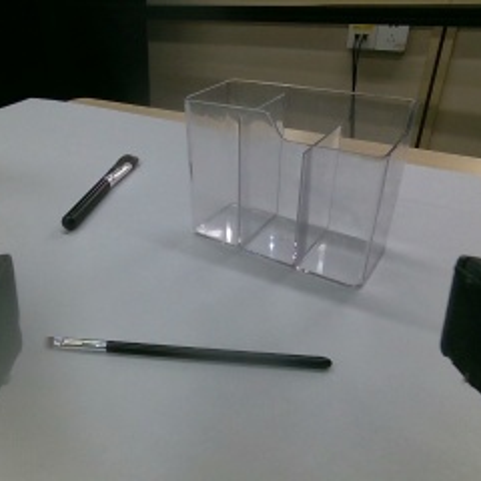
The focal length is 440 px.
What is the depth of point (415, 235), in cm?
30.8
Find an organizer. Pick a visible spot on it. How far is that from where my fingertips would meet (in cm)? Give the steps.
Where the fingertips would meet: pixel (223, 273), depth: about 11.2 cm
Organizer: pixel (297, 147), depth: about 23.9 cm
Ahead = object depth - fingertip depth = 23.9 - 11.2 = 12.7 cm
Right of the fingertips: about 5.1 cm
Down from the fingertips: about -6.0 cm
Total distance = sqrt(ahead^2 + right^2 + down^2) = sqrt(12.7^2 + 5.1^2 + (-6.0)^2) = 14.9 cm
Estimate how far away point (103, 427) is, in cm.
19.2
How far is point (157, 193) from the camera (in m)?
0.39
